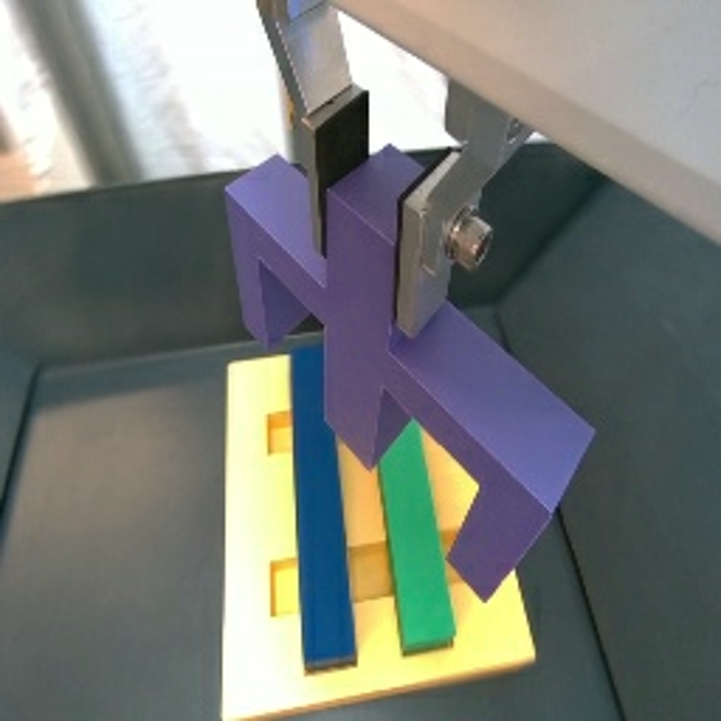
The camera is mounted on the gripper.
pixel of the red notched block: no red notched block in this image
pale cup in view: no
board (x, y): (260, 590)
